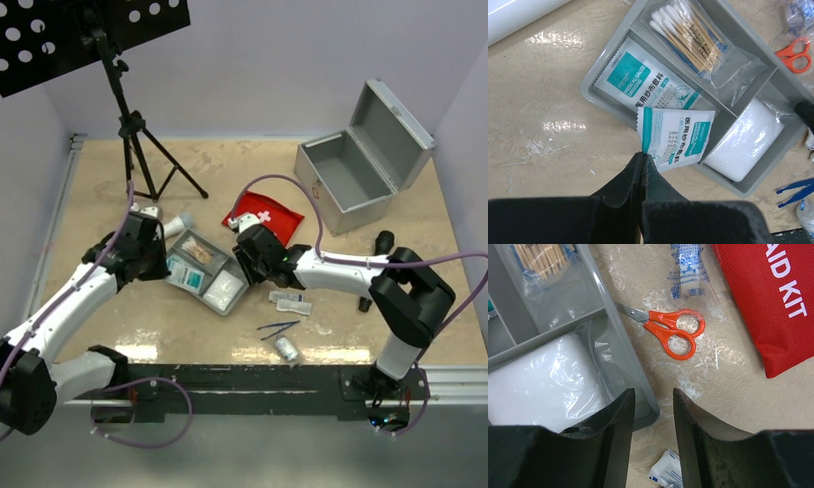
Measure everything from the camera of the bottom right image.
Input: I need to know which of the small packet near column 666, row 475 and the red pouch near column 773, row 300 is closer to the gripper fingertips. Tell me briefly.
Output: The small packet is nearest.
